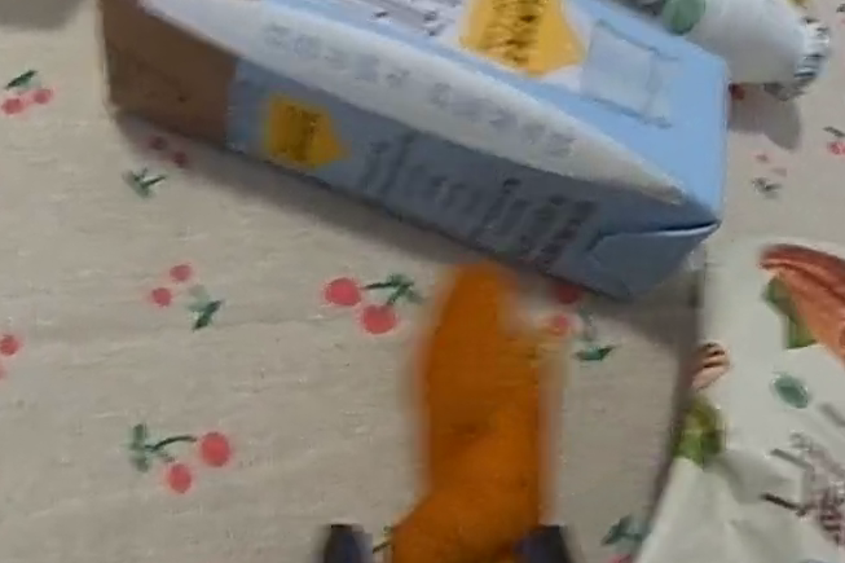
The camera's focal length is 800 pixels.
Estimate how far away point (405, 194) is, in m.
0.15
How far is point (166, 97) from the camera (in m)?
0.14
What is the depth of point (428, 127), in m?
0.13
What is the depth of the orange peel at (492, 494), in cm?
13.2
